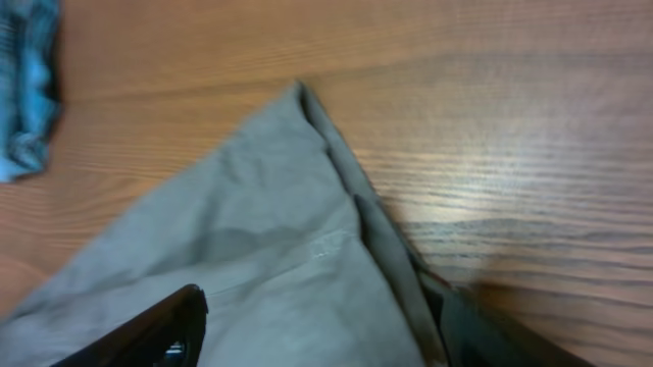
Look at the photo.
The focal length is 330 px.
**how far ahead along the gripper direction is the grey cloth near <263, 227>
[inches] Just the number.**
5.4

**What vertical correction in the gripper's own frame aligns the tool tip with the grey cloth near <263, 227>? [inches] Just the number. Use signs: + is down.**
2.5

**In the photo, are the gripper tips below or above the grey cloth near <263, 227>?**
below

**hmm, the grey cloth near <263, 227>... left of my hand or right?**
left

